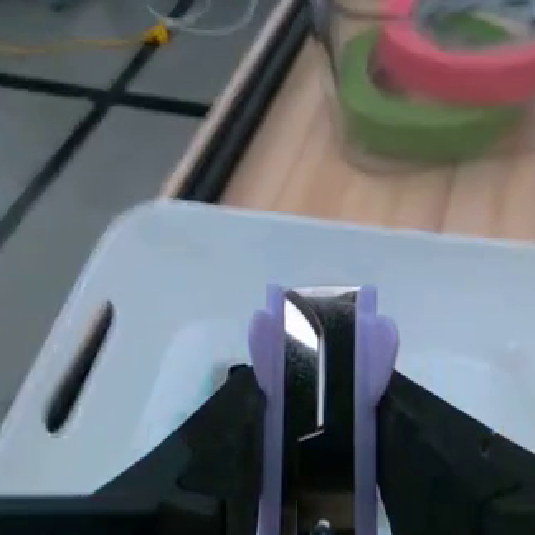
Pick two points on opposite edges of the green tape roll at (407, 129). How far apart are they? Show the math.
Actual span ≈ 10.0 cm
Edges: (339, 72), (484, 151)
Span in the image = √((484 − 339)² + (151 − 72)²) = 165 px
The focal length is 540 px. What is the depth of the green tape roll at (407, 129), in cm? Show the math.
Distance = focal length × actual span / span in the image = 540 × 10.0 / 165 = 32.7 cm
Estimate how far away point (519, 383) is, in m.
0.241
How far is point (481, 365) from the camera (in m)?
0.248
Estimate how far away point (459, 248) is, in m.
0.196
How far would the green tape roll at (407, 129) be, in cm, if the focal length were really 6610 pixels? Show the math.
Distance = focal length × actual span / span in the image = 6610 × 10.0 / 165 = 400.6 cm
